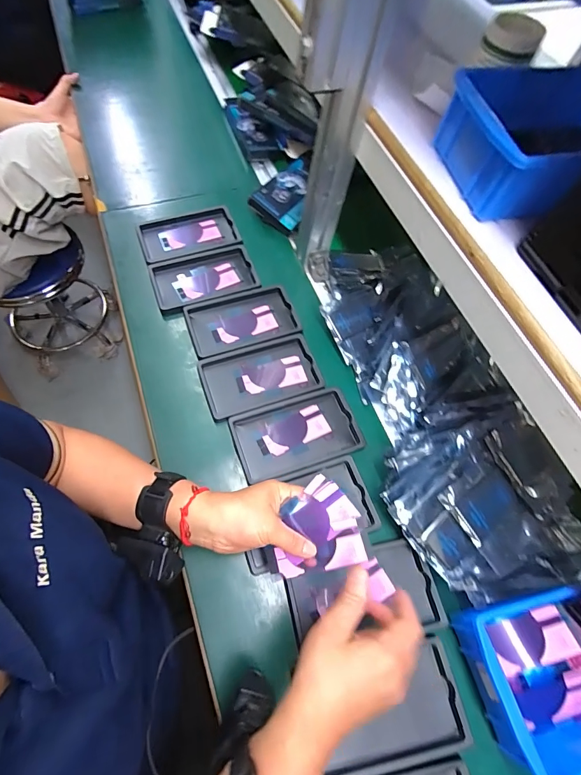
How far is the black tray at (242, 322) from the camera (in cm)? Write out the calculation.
Endpoints: (189, 335), (291, 307)
True span ≈ 15.9 cm
Span in the image = √((291 - 189)² + (335 - 307)²) = 106 px
Focal length ≈ 370 px
Distance from the camera = focal length × true span / span in the image = 370 × 15.9 / 106 = 55.5 cm
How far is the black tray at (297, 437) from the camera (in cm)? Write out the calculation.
Endpoints: (237, 454), (351, 418)
True span ≈ 15.7 cm
Span in the image = √((351 - 237)² + (454 - 418)²) = 120 px
Distance from the camera = focal length × true span / span in the image = 370 × 15.7 / 120 = 48.4 cm
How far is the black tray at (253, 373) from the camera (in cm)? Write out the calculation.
Endpoints: (204, 393), (313, 361)
True span ≈ 16.0 cm
Span in the image = √((313 - 204)² + (393 - 361)²) = 114 px
Distance from the camera = focal length × true span / span in the image = 370 × 16.0 / 114 = 51.9 cm
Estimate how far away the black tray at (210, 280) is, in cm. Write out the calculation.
Endpoints: (154, 291), (252, 267)
True span ≈ 16.1 cm
Span in the image = √((252 - 154)² + (291 - 267)²) = 101 px
Distance from the camera = focal length × true span / span in the image = 370 × 16.1 / 101 = 59.0 cm
